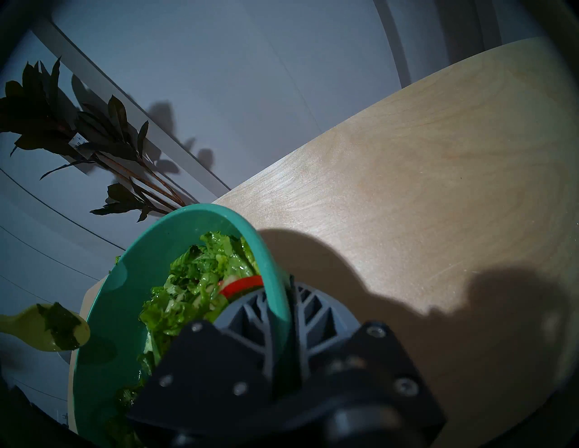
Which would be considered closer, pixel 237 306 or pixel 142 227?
pixel 237 306

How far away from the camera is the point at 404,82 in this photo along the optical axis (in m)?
1.24

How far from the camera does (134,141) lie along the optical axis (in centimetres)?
106.8

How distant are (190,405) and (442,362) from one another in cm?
12.4

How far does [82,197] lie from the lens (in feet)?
4.78

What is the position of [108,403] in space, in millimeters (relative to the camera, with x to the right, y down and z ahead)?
(-157, 158, 143)

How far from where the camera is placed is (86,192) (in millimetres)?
1427

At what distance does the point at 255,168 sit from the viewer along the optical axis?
1.59 meters

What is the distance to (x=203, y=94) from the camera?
1156 millimetres

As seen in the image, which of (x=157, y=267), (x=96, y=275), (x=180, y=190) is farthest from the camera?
(x=96, y=275)

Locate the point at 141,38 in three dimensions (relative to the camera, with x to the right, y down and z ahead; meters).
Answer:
(-0.726, -0.932, 0.865)

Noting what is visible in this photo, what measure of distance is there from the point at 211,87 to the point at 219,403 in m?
1.41

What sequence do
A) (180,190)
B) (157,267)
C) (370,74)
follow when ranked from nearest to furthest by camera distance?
(157,267), (370,74), (180,190)

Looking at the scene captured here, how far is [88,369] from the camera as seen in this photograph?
0.482ft

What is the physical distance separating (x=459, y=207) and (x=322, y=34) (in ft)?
3.94

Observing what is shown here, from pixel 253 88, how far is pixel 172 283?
1.28 m

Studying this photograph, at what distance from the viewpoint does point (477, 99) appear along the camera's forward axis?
0.542 ft

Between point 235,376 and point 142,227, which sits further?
point 142,227

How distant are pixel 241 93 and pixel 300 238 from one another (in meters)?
1.27

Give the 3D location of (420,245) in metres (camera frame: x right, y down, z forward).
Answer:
(0.088, 0.014, 0.139)

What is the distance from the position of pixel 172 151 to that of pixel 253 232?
4.546ft

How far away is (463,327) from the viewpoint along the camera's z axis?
104 millimetres

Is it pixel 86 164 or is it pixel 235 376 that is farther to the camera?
pixel 86 164
